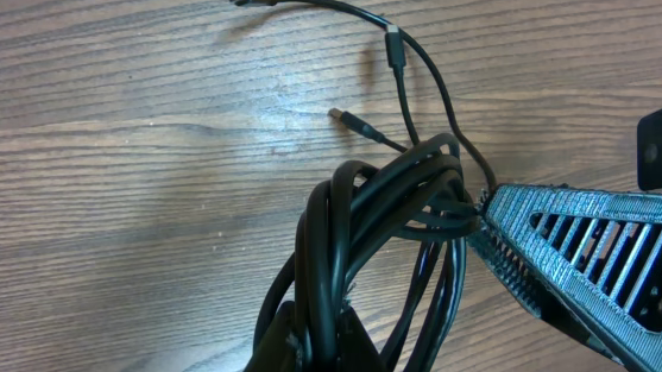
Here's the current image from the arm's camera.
How much more depth does point 186,351 have than point 300,370?
Answer: 19.8 cm
Which is the far one, point 644,248 or point 30,221?
Answer: point 30,221
Is it the case that point 201,32 lies farther from the camera than point 554,172? Reply YES or NO.
Answer: NO
how far away is point 372,75 from the camera in this shot
Answer: 29.3 cm
Can you estimate how far point 201,32 is from point 372,75?
Answer: 12.5 cm
Measure the straight-line distance from point 186,351 to point 644,248.
Answer: 27.0 cm
